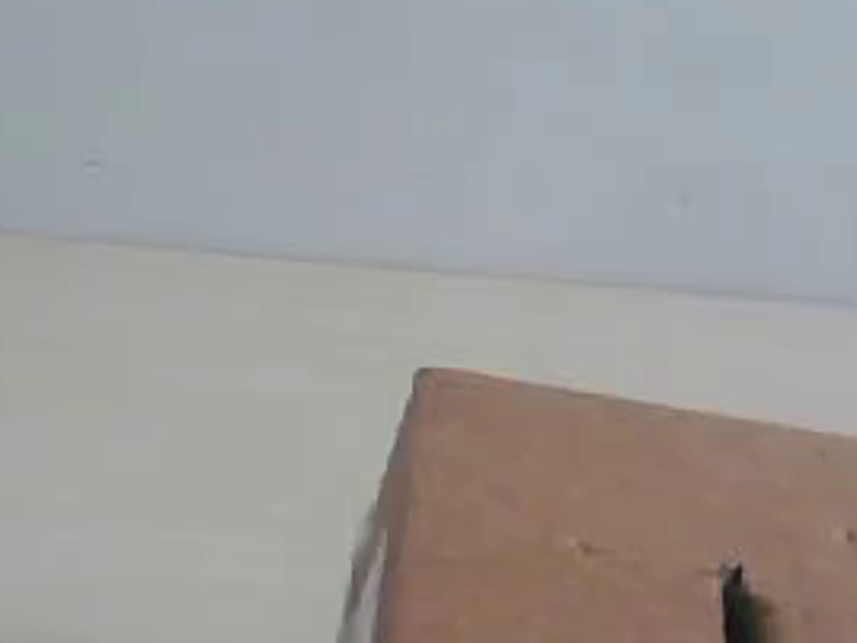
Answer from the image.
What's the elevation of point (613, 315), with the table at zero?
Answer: Measured up from the table, point (613, 315) is at 0.0 cm.
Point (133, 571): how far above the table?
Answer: Relative to the table, the height of point (133, 571) is 0.0 cm.
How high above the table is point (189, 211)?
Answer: Relative to the table, the height of point (189, 211) is 1.6 cm.
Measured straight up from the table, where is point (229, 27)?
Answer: Point (229, 27) is 9.3 cm above the table.
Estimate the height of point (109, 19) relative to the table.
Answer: Point (109, 19) is 9.1 cm above the table.
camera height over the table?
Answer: The camera is 26.8 cm above the table.
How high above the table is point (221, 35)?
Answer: Point (221, 35) is 9.0 cm above the table.
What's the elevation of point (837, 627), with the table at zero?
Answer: Measured up from the table, point (837, 627) is at 10.5 cm.
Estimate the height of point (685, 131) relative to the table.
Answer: Point (685, 131) is 7.1 cm above the table.
